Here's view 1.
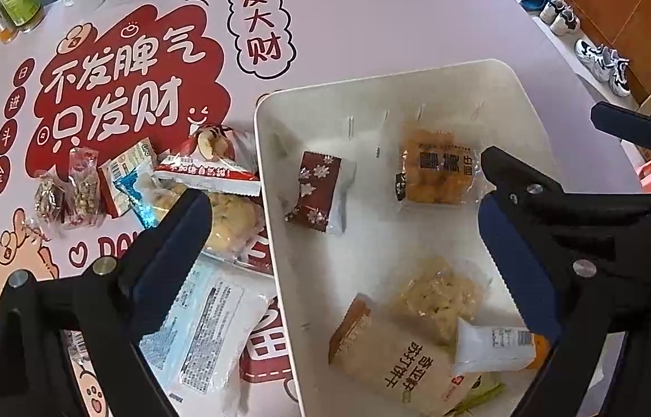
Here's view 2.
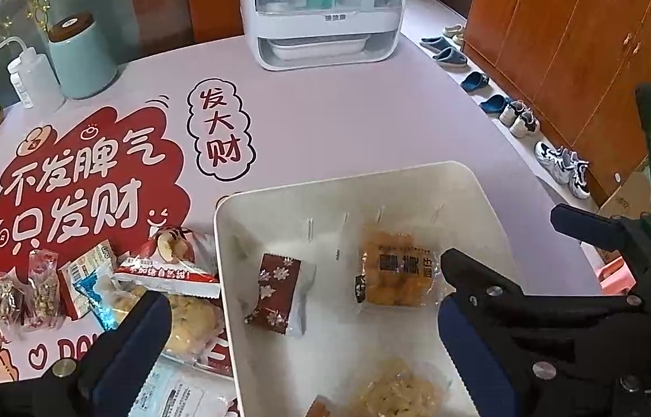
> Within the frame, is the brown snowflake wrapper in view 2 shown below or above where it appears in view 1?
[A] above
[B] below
[B]
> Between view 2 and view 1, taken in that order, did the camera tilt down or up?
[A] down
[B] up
[A]
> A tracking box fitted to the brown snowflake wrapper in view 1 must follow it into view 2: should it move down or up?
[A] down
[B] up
[A]
